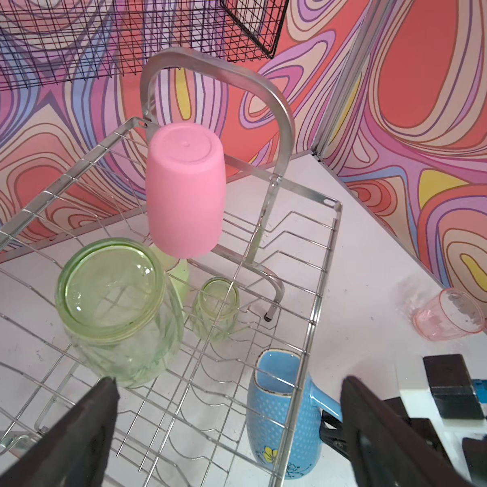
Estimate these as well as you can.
[request] Excluding the object nearer the right edge of the view, which one remains, the blue mug seen at [279, 362] or the pink tumbler seen at [184, 171]?
[reply] the pink tumbler
[request] Which side of the pink tumbler seen at [184, 171] needs a block so the blue mug seen at [279, 362] can't slide sideways into it, left or right, from the camera's view?
[reply] right
